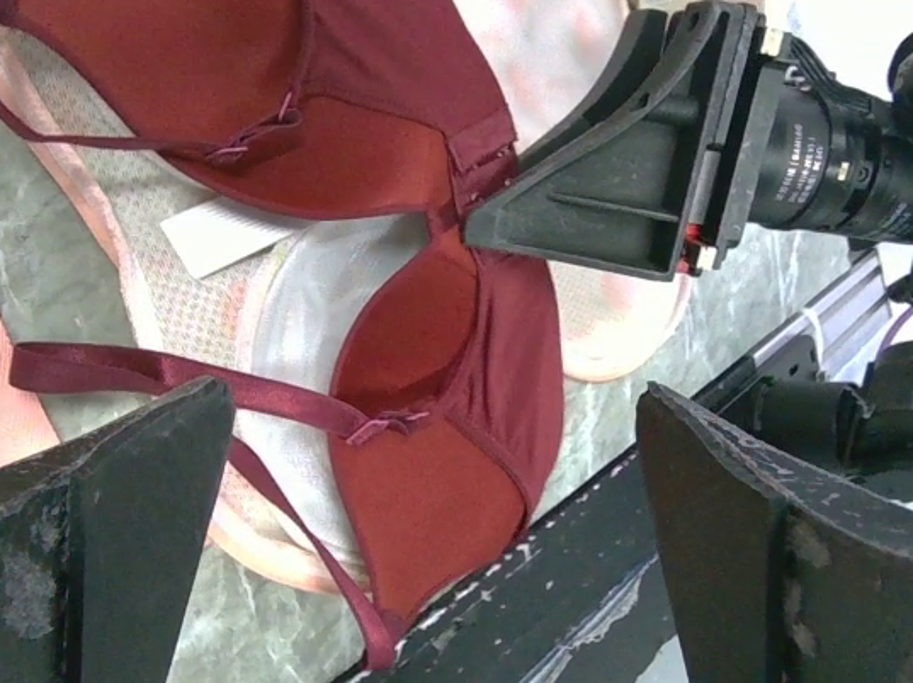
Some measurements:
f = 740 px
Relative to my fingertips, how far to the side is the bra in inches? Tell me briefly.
Around 1.9 in left.

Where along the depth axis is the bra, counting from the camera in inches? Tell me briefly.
Roughly 10.0 in from the viewpoint.

